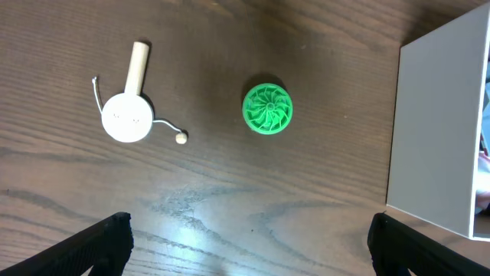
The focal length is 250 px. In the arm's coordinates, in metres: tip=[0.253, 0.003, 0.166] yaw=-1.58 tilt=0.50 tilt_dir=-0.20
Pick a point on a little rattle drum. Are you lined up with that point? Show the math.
Little rattle drum: pixel (126, 111)
Where the gripper would land: (229, 174)
Error right in the picture ≈ -0.106 m
Error up in the picture ≈ 0.066 m
Picture right, in the arm's axes = (cos(yaw), sin(yaw)) = (cos(-1.58), sin(-1.58)) = (-0.009, -1.000)
Picture up, in the arm's axes = (-sin(yaw), cos(yaw)) = (1.000, -0.009)
Move = error right · picture right + error up · picture up = -0.106 · (-0.009, -1.000) + 0.066 · (1.000, -0.009) = (0.067, 0.105) m
New position = tip + move = (0.253, 0.003) + (0.067, 0.105) = (0.320, 0.108) m
Length of the move = √(0.067² + 0.105²) = 0.125 m
Lined up (within 0.02 m)? 0.125 ≥ 0.02, so no
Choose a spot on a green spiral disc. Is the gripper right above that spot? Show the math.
Green spiral disc: pixel (268, 103)
Where the gripper would land: (229, 174)
Error right in the picture ≈ 0.037 m
Error up in the picture ≈ 0.073 m
Picture right, in the arm's axes = (cos(yaw), sin(yaw)) = (cos(-1.58), sin(-1.58)) = (-0.009, -1.000)
Picture up, in the arm's axes = (-sin(yaw), cos(yaw)) = (1.000, -0.009)
Move = error right · picture right + error up · picture up = 0.037 · (-0.009, -1.000) + 0.073 · (1.000, -0.009) = (0.073, -0.038) m
New position = tip + move = (0.253, 0.003) + (0.073, -0.038) = (0.326, -0.035) m
Length of the move = √(0.073² + (-0.038)²) = 0.082 m
Lined up (within 0.02 m)? 0.082 ≥ 0.02, so no
